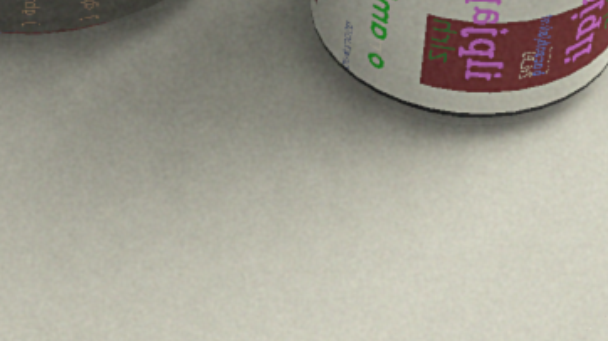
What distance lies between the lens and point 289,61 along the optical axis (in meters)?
0.398

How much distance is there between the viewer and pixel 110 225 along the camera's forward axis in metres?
0.369

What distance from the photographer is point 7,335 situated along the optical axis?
13.88 inches

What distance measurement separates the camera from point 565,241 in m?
0.372

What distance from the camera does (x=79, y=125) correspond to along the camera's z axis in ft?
1.263
